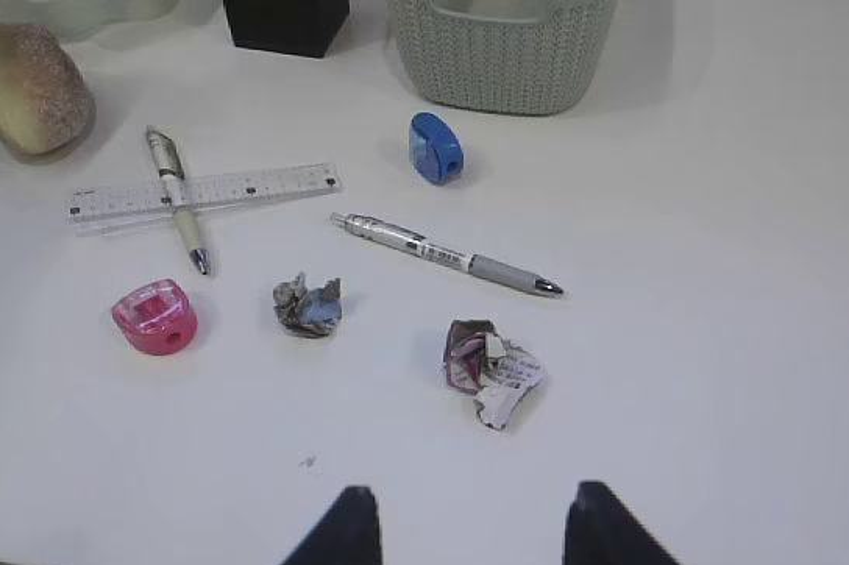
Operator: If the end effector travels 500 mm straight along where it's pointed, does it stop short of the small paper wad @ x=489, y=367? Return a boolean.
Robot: False
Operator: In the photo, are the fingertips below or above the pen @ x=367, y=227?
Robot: Below.
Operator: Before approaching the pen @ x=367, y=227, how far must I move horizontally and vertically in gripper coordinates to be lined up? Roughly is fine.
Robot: Left: 54 mm, down: 53 mm.
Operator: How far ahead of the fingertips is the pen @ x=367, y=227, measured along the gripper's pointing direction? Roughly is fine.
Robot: Around 350 mm.
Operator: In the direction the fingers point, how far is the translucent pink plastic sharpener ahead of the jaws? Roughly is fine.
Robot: Around 284 mm.
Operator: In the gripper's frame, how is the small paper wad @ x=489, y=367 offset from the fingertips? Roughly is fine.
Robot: Right: 15 mm, down: 98 mm, forward: 249 mm.
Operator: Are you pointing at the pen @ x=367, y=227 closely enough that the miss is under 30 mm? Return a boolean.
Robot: False
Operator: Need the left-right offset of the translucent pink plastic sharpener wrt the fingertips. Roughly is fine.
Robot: Left: 162 mm.
